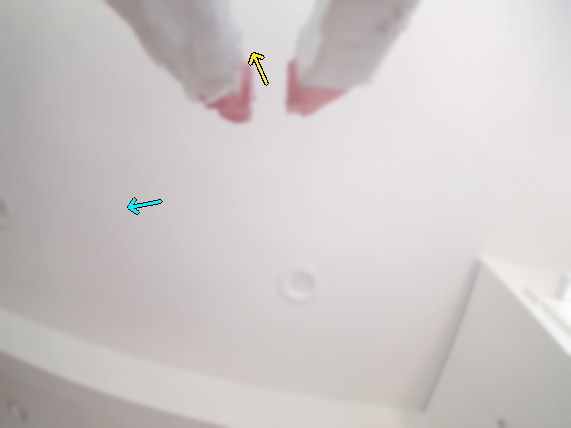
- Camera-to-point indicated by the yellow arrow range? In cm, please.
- about 54.8 cm
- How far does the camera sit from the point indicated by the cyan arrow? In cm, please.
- about 58.8 cm
